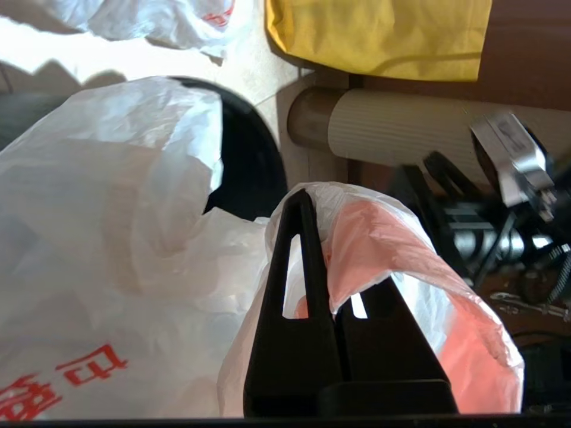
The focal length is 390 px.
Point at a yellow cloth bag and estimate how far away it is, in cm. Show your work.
Position in the image: (403, 39)
Edges: (274, 40), (483, 40)
Size in pixels = 483 - 274 = 209 px
True size ~ 31.5 cm
Distance from the camera = focal length * true size / size in pixels = 390 * 31.5 / 209 = 58.8 cm
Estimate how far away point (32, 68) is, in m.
0.39
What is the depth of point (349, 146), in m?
0.74
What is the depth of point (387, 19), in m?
0.57
